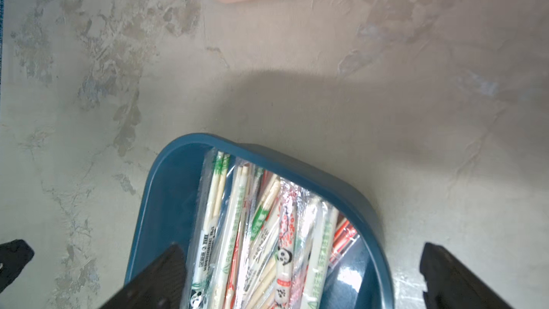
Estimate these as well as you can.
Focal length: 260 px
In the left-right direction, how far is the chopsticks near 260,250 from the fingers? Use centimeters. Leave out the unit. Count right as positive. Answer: -3
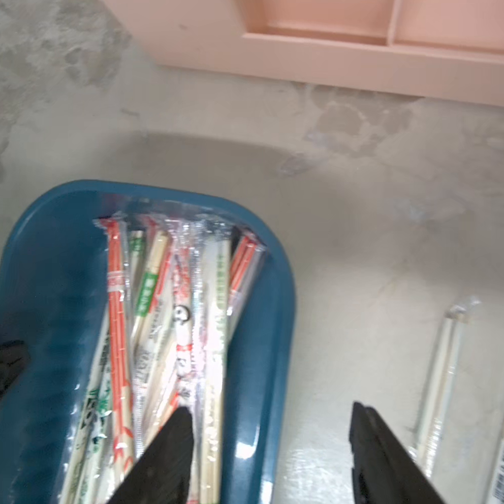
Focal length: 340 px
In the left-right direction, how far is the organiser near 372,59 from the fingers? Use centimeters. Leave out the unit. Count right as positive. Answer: 5
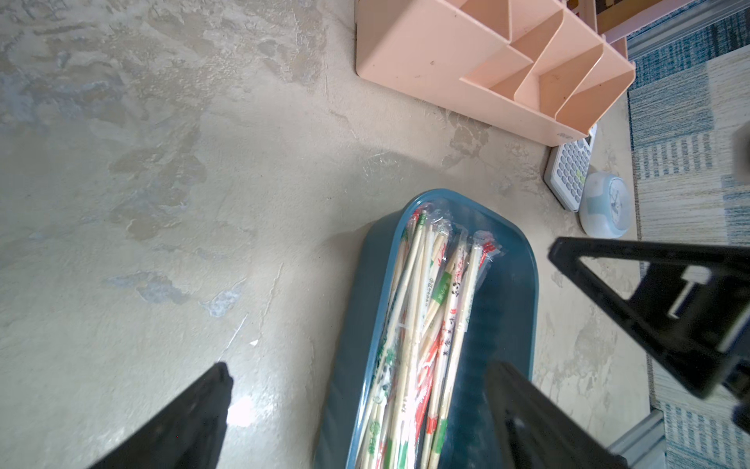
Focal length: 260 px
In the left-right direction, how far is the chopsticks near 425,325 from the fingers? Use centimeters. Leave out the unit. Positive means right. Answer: 5
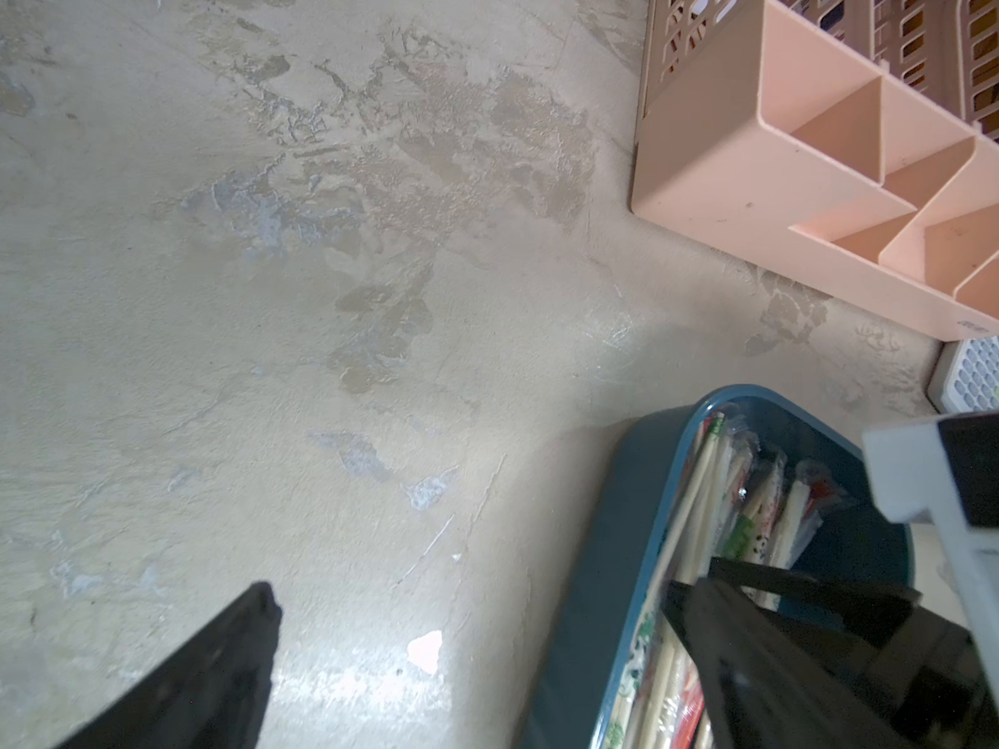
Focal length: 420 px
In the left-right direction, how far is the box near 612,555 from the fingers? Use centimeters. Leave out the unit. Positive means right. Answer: 6
